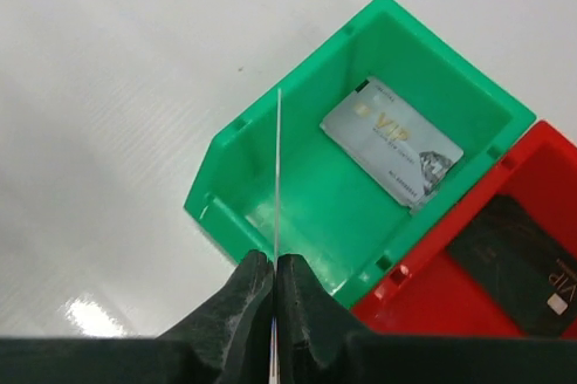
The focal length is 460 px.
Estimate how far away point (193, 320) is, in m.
0.087
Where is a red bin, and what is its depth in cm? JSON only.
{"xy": [438, 296], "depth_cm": 30.6}
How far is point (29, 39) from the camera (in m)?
0.379
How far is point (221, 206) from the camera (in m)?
0.284
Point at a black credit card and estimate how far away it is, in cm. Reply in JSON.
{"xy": [526, 267], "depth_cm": 30.0}
